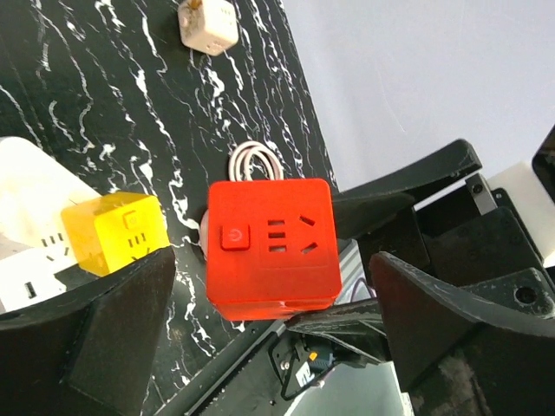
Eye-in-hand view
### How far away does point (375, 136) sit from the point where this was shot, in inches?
I'd say 27.8 inches.

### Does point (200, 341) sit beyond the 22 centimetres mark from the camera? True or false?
true

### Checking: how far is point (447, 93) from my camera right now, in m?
I'd say 0.607 metres.

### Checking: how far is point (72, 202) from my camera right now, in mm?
I'd estimate 295 millimetres.

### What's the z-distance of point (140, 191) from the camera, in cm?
The depth is 38.9 centimetres.

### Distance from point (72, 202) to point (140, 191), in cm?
My estimate is 9.8 centimetres.

